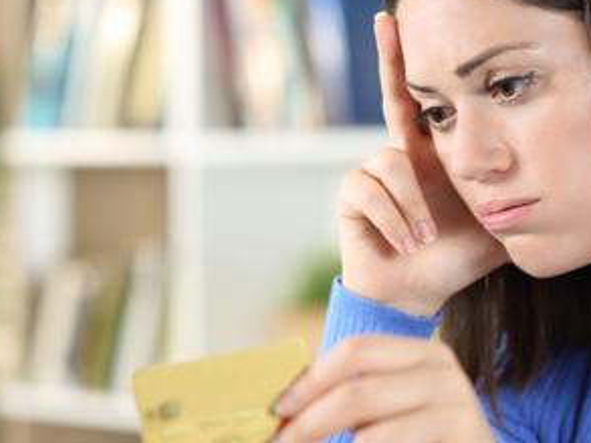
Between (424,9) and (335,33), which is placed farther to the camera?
(335,33)

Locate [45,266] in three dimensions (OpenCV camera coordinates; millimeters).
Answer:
(-493, 90, 3848)

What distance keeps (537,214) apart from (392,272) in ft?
0.56

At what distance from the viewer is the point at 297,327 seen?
125 inches

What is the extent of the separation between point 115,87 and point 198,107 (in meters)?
0.28

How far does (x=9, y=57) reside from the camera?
3.69 m

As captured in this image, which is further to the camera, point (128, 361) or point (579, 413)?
point (128, 361)

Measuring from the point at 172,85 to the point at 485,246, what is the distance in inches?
73.9

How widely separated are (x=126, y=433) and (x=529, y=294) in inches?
82.8

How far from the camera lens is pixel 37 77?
3.65 m

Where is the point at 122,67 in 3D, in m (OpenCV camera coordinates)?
(-0.32, -0.28, 3.56)

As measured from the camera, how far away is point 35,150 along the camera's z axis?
3.63 meters

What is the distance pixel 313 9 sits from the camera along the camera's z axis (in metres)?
3.24

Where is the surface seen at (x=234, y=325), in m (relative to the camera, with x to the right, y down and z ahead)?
(-0.10, 0.18, 3.34)

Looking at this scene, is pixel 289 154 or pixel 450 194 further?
pixel 289 154

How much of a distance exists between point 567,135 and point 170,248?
2.23 metres

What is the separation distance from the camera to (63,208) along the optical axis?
3873 millimetres

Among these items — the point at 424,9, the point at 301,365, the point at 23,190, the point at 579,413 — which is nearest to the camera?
the point at 301,365

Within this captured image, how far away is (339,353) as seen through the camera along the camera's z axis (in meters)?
0.98

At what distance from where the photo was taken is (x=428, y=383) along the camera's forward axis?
0.98 meters

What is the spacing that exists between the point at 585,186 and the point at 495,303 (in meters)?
0.29

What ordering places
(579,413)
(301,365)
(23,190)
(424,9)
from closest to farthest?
(301,365), (424,9), (579,413), (23,190)

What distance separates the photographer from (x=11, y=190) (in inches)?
146
